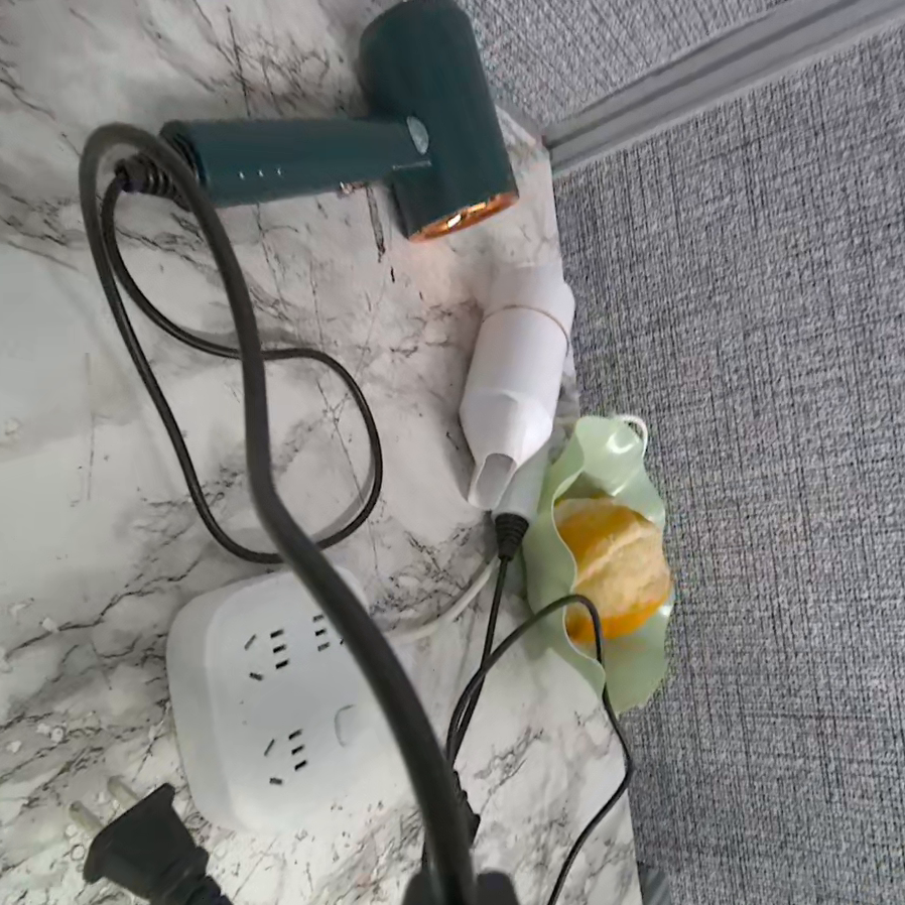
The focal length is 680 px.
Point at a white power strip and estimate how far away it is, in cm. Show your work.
Location: (277, 718)
Opposite edges: (227, 587), (310, 820)
Apparent span = √((310 − 227)² + (820 − 587)²) = 247 px
Real span ≈ 10.0 cm
Depth = focal length × real span ÷ apparent span = 680 × 10.0 ÷ 247 = 27.5 cm
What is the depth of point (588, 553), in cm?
48.7
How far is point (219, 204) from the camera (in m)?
0.295
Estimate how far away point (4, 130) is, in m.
0.242
